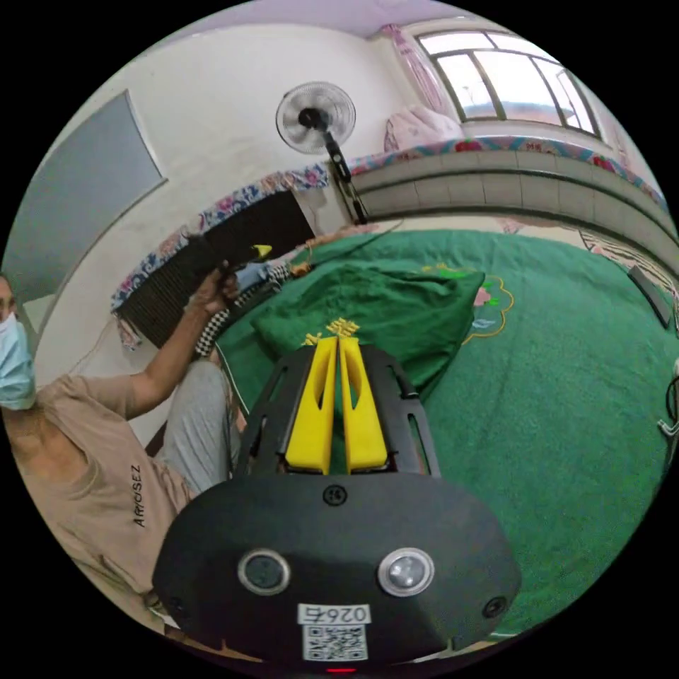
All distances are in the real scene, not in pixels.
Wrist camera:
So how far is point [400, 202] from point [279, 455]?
1.717 meters.
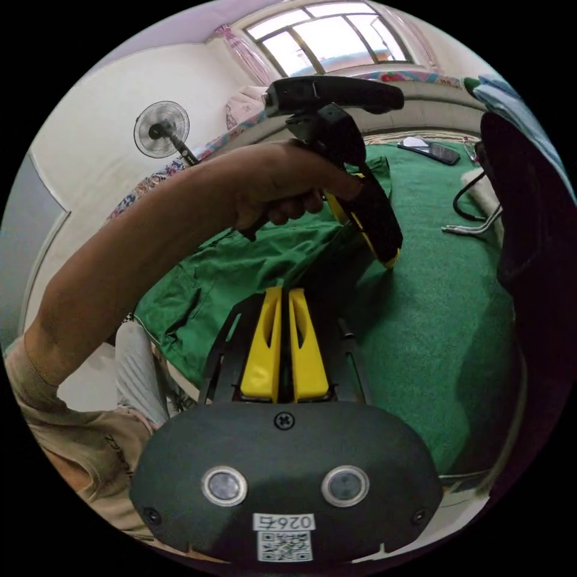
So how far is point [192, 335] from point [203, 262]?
0.237 meters.
